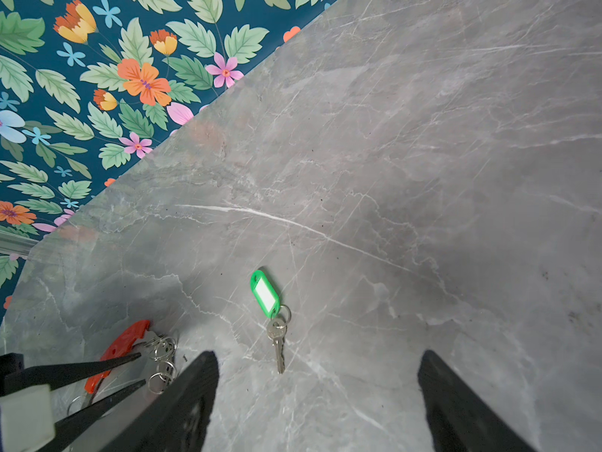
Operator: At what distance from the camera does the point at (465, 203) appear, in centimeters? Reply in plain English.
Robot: In this image, the depth of the point at (465, 203) is roughly 17.8 centimeters.
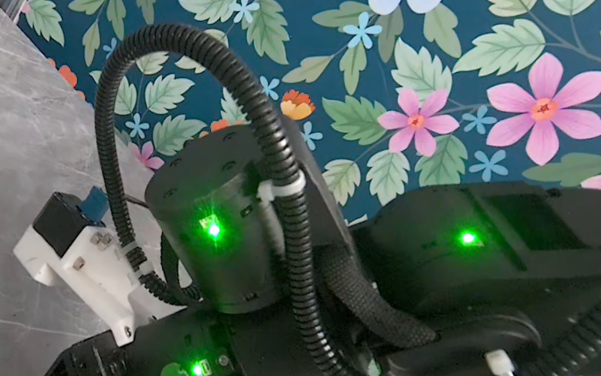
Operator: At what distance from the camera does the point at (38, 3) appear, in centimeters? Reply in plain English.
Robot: In this image, the depth of the point at (38, 3) is roughly 65.5 centimeters.
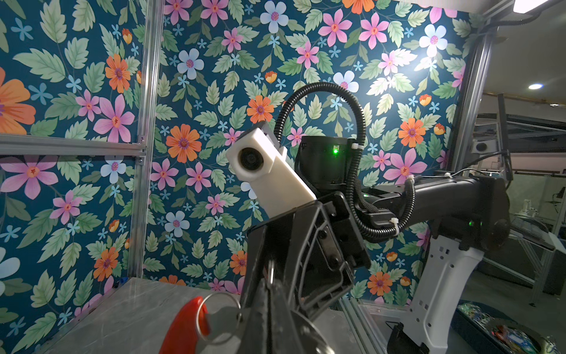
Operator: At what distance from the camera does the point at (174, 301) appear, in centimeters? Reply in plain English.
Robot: In this image, the depth of the point at (174, 301) is roughly 57.8 centimeters.
